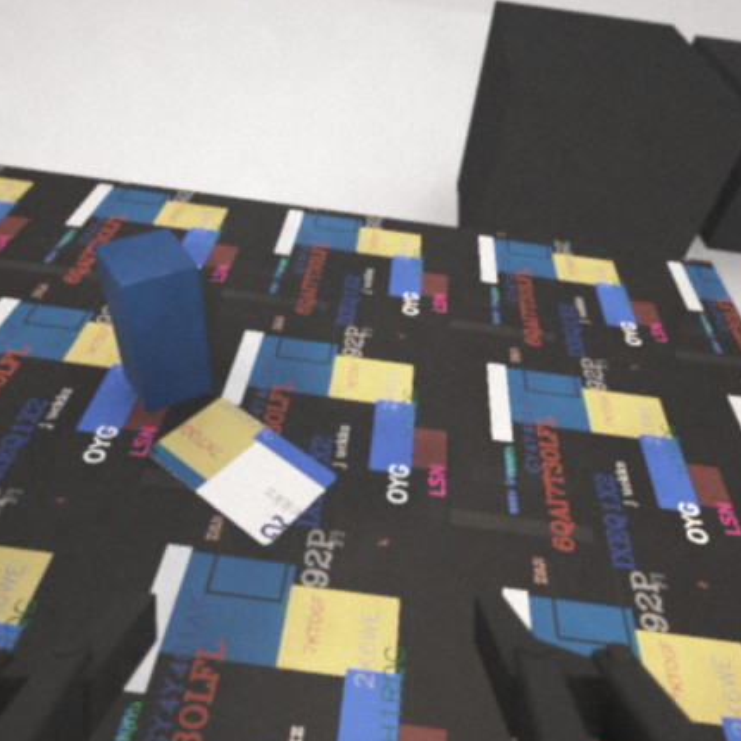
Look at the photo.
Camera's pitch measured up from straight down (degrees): 47 deg
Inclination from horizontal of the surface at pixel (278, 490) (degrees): 0 deg
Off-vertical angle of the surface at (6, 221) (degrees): 90 deg
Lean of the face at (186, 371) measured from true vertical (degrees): 0 deg
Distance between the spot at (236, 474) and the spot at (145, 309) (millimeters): 94 mm
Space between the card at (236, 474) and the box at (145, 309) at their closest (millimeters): 8 mm
